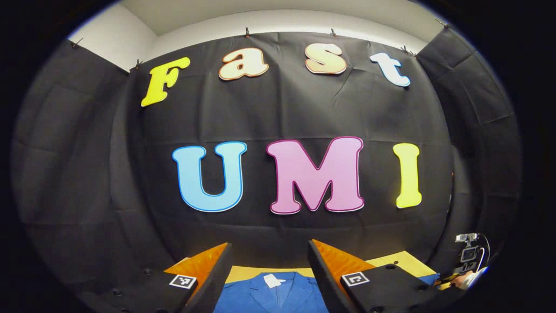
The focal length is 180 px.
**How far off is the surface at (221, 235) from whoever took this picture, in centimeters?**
around 63.0 centimeters

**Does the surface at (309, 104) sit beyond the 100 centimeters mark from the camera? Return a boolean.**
false

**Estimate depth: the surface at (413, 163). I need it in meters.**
around 0.592 meters

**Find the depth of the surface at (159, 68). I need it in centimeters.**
around 71.2 centimeters

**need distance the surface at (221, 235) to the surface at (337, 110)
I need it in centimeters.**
around 76.1 centimeters

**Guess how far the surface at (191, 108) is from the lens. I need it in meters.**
around 0.681 meters

